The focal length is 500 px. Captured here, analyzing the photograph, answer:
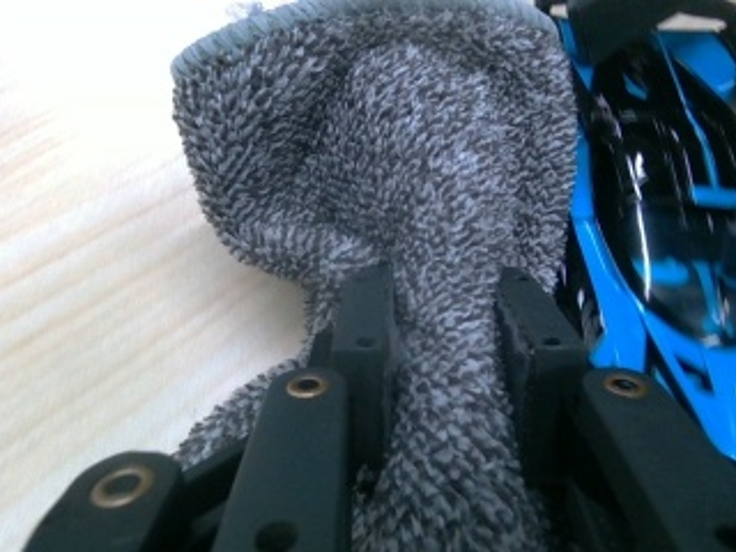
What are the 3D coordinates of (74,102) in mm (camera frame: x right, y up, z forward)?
(-93, 55, 162)

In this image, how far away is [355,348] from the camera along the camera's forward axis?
2.77 inches

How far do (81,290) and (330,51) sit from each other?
0.088 m

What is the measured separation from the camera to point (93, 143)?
0.504 feet

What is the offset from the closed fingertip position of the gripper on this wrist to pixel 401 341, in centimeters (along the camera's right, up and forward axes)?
(-0.9, -0.3, -3.2)

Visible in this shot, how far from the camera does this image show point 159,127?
158 mm

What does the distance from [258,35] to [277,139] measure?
0.018 m

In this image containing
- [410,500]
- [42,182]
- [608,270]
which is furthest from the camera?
[42,182]

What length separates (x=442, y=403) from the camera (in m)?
0.073

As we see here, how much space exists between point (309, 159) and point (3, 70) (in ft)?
0.446

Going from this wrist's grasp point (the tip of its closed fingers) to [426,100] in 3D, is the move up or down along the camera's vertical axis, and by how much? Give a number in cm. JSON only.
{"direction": "up", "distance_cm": 4.1}

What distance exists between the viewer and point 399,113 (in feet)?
0.302

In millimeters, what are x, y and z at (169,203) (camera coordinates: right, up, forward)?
(-56, 21, 144)

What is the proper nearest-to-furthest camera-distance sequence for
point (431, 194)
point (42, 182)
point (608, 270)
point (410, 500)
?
point (410, 500) < point (431, 194) < point (608, 270) < point (42, 182)

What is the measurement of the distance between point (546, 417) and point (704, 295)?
0.066 meters

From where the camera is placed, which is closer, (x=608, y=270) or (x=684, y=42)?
(x=608, y=270)

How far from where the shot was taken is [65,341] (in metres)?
0.123

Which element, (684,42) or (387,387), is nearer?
(387,387)

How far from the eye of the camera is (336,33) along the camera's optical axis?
0.302ft

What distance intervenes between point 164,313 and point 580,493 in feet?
0.337

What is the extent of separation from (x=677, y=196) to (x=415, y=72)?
0.070m

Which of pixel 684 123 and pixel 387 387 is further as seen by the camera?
pixel 684 123

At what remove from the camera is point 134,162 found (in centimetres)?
15.1

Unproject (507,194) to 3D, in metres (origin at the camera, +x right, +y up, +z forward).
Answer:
(0.027, 0.016, 0.094)

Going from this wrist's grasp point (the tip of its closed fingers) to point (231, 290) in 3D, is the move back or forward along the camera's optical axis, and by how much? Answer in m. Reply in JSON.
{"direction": "forward", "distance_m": 0.019}

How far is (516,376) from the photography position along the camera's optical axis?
2.90 inches

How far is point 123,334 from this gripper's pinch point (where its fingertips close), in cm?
7.5
